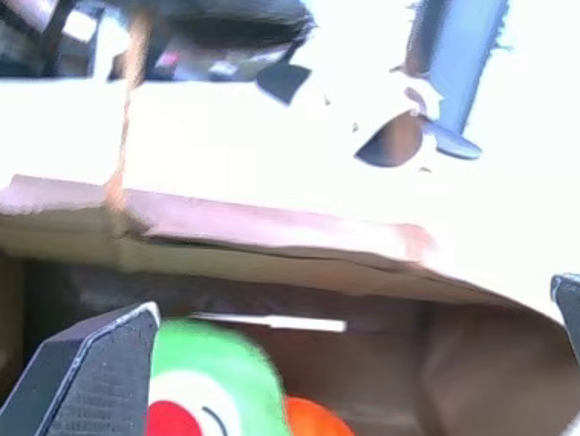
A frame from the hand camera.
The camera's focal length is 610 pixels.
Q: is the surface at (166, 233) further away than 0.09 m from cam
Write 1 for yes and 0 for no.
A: 1
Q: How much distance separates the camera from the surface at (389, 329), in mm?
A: About 285 mm
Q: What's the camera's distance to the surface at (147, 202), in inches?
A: About 5 in
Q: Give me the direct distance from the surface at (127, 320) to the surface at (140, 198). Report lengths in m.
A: About 0.05 m
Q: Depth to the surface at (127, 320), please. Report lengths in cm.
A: About 9 cm
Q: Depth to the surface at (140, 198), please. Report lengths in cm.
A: About 14 cm
